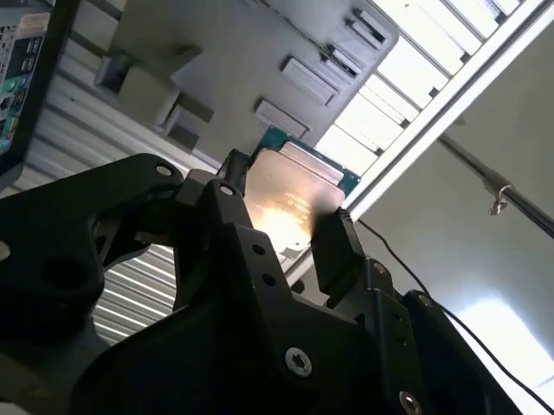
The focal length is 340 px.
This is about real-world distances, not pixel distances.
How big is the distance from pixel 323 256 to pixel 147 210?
0.07 meters

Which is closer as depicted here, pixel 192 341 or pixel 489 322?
pixel 192 341

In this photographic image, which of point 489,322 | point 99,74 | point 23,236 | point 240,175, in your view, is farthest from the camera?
point 489,322

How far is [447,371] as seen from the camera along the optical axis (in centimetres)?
9.2

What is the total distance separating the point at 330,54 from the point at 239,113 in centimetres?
10.5

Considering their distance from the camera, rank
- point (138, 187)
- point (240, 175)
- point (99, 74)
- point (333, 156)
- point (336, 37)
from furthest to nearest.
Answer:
point (333, 156), point (336, 37), point (99, 74), point (240, 175), point (138, 187)

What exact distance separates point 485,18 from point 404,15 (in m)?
0.07

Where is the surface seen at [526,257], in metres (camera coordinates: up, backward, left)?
(-0.227, -1.530, -1.131)

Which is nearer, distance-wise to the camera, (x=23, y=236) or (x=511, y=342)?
(x=23, y=236)

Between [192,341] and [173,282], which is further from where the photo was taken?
[173,282]

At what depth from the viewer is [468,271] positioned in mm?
1586

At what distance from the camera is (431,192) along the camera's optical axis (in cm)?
136.6

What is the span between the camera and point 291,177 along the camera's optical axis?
138 millimetres

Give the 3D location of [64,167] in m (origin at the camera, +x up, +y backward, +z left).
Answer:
(0.045, -0.385, 0.240)

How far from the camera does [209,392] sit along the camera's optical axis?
0.197ft

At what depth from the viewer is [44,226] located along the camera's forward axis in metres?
0.07

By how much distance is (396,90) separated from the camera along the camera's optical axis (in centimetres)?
34.6

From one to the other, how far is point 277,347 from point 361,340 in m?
0.03

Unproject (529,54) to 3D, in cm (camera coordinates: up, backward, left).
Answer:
(49.1, -109.3, -81.6)

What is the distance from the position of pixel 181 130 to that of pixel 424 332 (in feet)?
1.00

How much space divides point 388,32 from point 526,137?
49.72 inches

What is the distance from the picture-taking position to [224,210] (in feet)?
0.32

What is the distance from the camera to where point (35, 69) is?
0.31 m
